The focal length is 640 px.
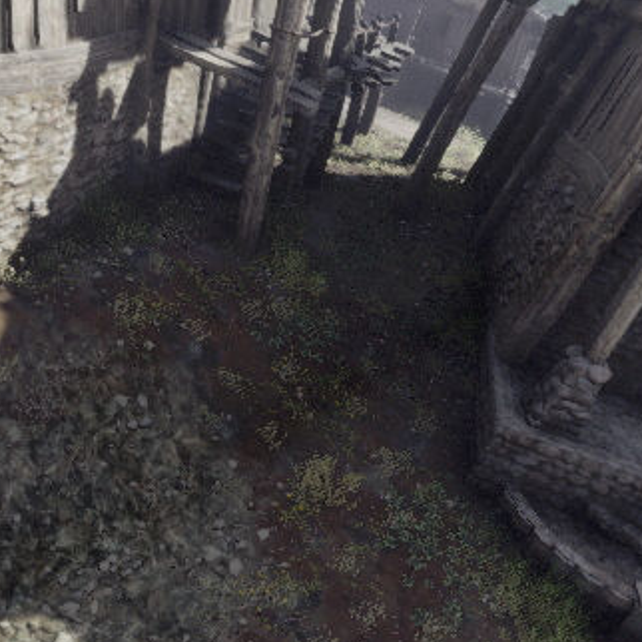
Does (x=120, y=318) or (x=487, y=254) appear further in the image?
(x=487, y=254)

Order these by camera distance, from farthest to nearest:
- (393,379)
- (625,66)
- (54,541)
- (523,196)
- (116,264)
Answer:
(523,196), (625,66), (393,379), (116,264), (54,541)

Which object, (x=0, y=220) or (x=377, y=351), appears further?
(x=377, y=351)

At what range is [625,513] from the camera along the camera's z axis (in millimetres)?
9398

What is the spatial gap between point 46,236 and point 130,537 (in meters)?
4.34

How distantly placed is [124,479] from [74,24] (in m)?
5.61

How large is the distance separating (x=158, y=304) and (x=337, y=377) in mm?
3208

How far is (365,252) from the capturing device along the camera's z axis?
13.1 m

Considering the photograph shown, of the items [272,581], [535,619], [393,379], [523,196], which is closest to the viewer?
[272,581]

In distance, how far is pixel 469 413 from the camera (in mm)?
10992

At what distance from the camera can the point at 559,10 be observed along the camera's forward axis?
4118cm

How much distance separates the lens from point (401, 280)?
13548 millimetres

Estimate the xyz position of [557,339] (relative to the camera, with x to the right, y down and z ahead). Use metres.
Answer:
(4.04, 0.38, 11.10)

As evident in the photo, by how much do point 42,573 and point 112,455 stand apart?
1614 mm

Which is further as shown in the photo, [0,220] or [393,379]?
[393,379]

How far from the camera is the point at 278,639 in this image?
23.0ft

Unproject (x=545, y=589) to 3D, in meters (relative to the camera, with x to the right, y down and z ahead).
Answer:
(2.95, 3.56, 8.18)

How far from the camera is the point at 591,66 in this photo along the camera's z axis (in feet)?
44.2

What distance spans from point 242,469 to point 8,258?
4107 mm

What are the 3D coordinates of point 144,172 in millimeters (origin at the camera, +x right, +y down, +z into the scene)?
(-3075, -2509, 11282)

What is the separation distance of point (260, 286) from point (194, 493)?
390 cm

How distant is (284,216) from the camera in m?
12.9

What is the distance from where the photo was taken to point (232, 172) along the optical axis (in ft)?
47.2
